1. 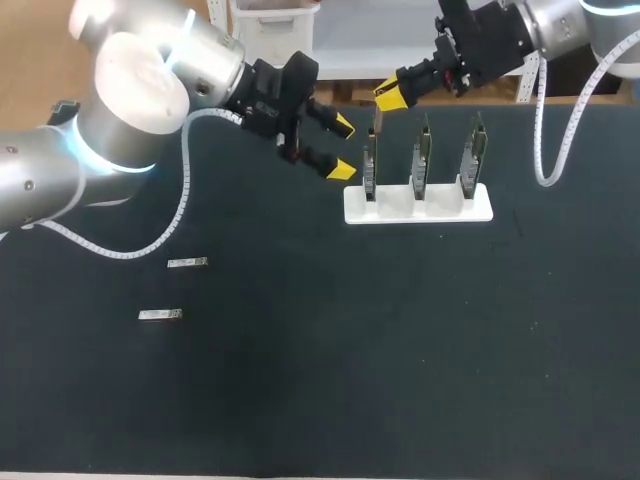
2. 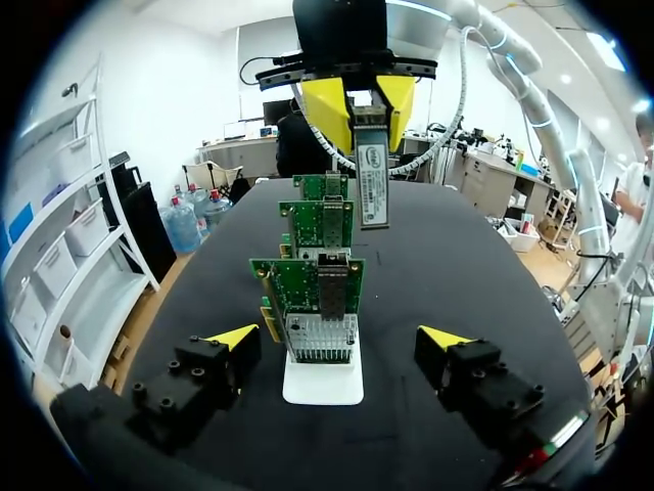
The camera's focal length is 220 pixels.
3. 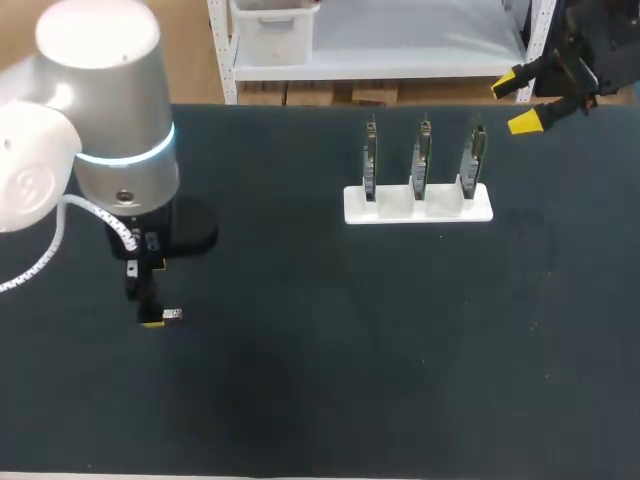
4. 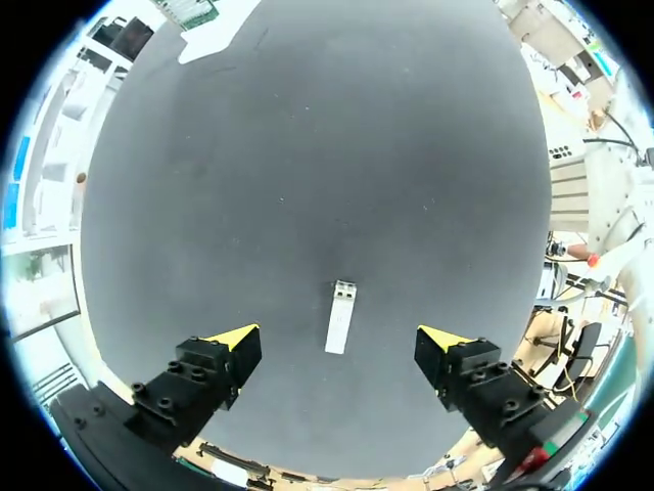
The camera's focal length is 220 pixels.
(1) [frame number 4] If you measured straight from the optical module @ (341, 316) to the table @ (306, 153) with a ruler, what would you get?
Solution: 4.7 inches
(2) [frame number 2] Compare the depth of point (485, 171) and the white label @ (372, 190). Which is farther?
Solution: Point (485, 171)
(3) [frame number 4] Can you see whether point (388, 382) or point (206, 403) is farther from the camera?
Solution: Point (388, 382)
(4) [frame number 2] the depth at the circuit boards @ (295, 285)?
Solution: 5.1 inches
